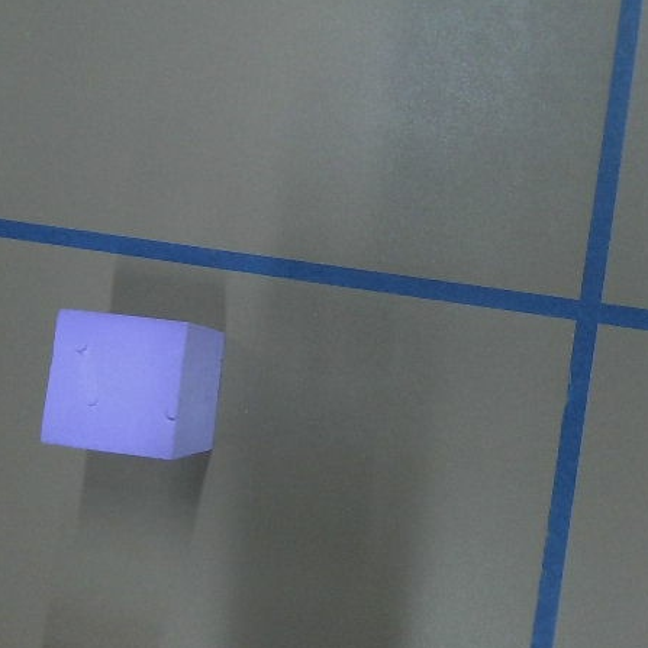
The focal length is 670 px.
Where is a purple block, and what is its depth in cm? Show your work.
Position in the image: (134, 381)
Endpoints: (49, 376), (216, 395)
Span in the image = √((216 − 49)² + (395 − 376)²) = 168 px
Real span ≈ 8.0 cm
Depth = focal length × real span / span in the image = 670 × 8.0 / 168 = 31.9 cm
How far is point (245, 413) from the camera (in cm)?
35.0
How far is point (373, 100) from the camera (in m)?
0.36
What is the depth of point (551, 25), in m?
0.35
